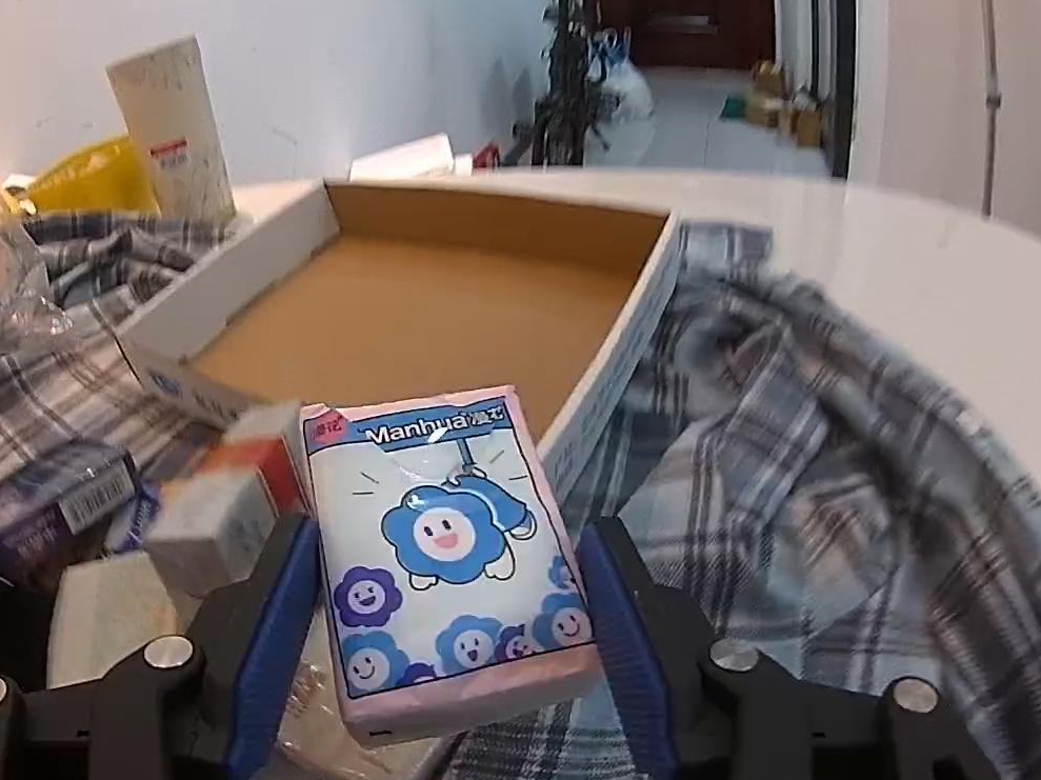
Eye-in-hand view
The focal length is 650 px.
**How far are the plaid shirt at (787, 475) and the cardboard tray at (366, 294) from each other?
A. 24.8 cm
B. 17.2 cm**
A

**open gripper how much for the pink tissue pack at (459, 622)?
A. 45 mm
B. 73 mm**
A

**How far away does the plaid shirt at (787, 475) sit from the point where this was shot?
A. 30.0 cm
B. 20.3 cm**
B

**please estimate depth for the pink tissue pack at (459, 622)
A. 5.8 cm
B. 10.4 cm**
B

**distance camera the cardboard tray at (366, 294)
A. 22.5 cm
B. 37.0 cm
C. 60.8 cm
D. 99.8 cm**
B

